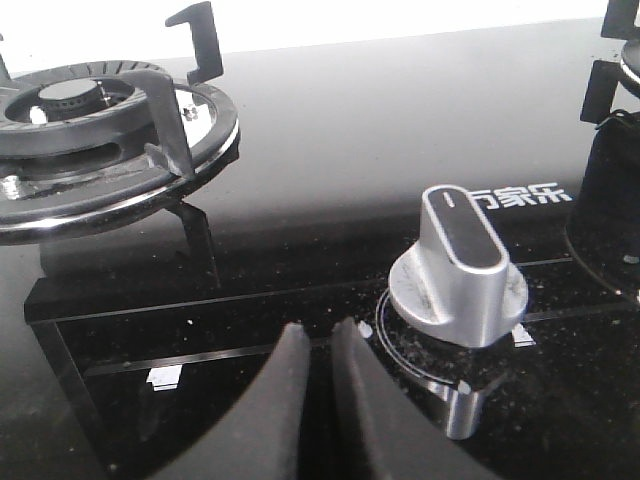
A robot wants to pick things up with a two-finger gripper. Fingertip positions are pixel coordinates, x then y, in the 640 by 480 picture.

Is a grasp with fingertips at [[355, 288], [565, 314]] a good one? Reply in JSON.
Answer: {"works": true}

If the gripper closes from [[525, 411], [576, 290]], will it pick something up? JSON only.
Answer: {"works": false, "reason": "slips"}

